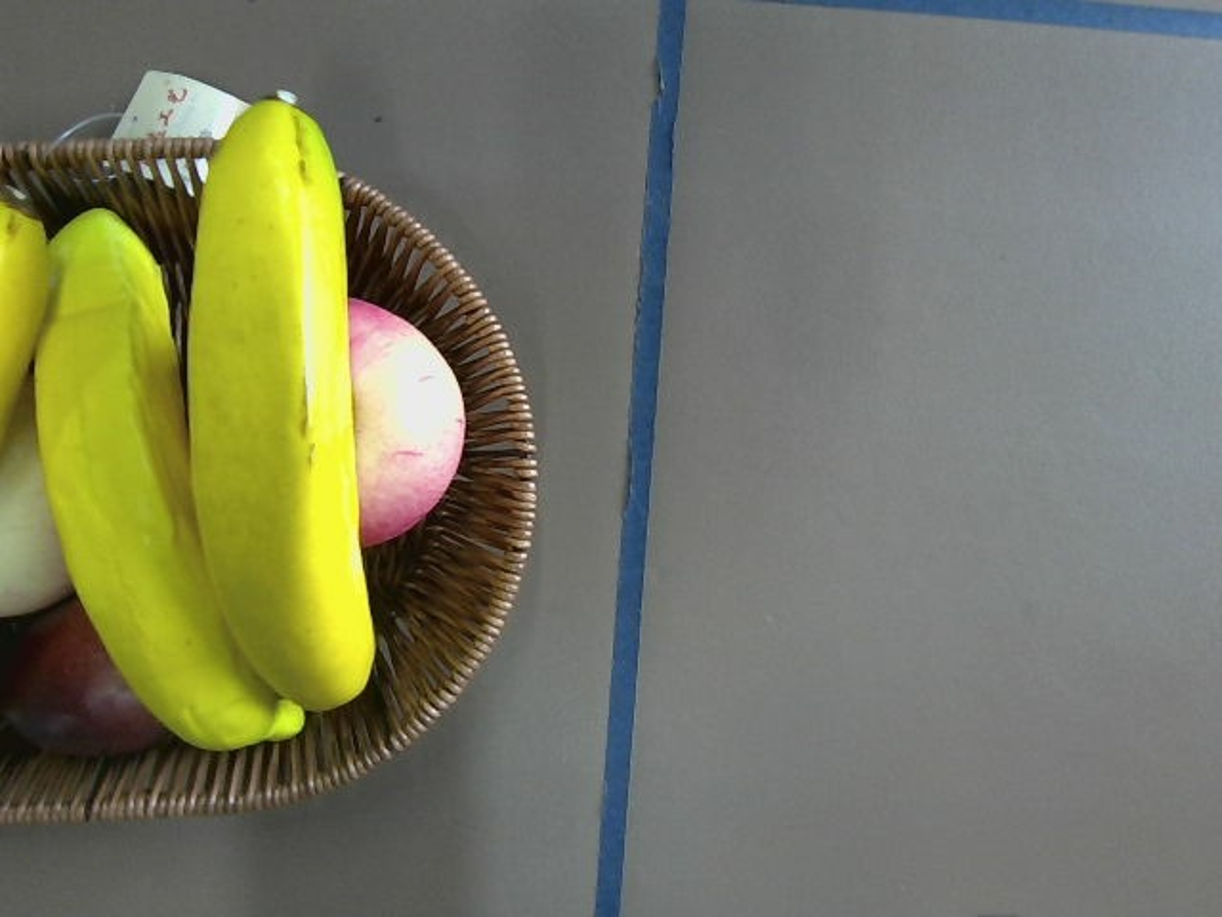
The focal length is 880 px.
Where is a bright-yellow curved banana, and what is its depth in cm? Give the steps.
Position in the image: (107, 390)
Opposite edges: (55, 238), (220, 749)
Apparent size = √((220 − 55)² + (749 − 238)²) = 537 px
Real size ≈ 16.8 cm
Distance from the camera = focal length × real size ÷ apparent size = 880 × 16.8 ÷ 537 = 27.5 cm
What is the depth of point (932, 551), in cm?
34.7
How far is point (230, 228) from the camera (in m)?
0.229
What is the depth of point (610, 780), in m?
0.350
